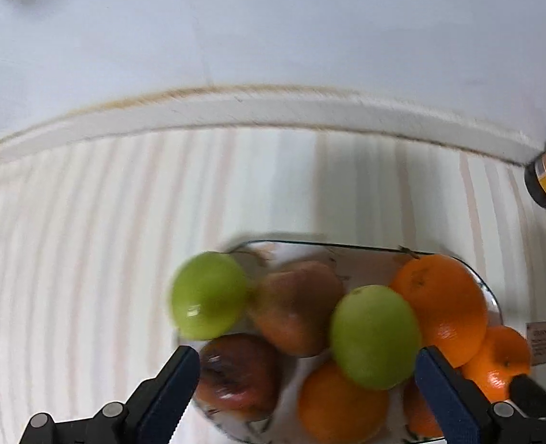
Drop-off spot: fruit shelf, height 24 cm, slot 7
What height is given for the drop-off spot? The height given for the drop-off spot is 24 cm.
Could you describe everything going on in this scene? A round dish filled with green, orange and dark reddish fruit sits on a pale surface with faint stripes, with a light-coloured wall or panel behind it. Black gripper fingers reach in from the bottom of the view on both sides of the fruit. Part of a dark object with an orange-yellow patch shows at the right edge.
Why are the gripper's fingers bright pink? They aren't pink; they're black.
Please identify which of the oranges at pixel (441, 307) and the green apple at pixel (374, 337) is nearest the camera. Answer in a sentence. For the oranges at pixel (441, 307) versus the green apple at pixel (374, 337), closer to the camera is the green apple.
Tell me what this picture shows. A black gripper is positioned over a dish of mixed green, orange and reddish fruit on a pale striped surface.
